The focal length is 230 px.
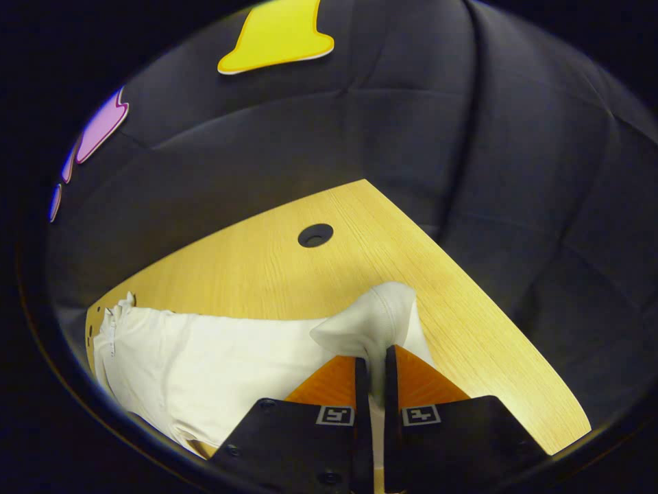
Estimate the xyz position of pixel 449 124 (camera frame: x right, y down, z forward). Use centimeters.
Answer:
(18.9, -24.0, 27.5)

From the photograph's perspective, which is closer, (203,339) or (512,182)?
(203,339)

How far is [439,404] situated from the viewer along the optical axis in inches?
2.20

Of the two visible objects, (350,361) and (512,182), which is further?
(512,182)

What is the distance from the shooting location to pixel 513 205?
0.272 m

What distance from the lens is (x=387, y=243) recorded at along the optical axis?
256 millimetres

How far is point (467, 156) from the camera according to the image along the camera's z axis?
286 mm

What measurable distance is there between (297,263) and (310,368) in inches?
5.71

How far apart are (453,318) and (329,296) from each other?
12.1cm

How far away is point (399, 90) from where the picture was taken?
0.269 meters

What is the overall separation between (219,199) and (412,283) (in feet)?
1.130

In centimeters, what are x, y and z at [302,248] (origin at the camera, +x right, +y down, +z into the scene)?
(-3.5, 0.2, 28.6)

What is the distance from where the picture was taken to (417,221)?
0.431 meters

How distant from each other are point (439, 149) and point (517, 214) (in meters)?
0.194

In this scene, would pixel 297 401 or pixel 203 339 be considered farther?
pixel 203 339

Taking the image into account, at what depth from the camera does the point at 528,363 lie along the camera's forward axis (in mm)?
96

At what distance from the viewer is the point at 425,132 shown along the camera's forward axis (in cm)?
30.4

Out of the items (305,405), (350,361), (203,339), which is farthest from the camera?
(203,339)

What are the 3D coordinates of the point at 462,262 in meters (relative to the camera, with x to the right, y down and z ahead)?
(0.283, 0.037, 0.407)

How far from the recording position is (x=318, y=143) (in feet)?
1.096

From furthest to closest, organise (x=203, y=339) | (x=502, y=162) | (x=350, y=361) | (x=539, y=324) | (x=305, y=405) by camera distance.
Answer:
1. (x=539, y=324)
2. (x=502, y=162)
3. (x=203, y=339)
4. (x=350, y=361)
5. (x=305, y=405)

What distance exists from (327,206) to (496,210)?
0.980 feet

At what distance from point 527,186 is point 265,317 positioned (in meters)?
0.434
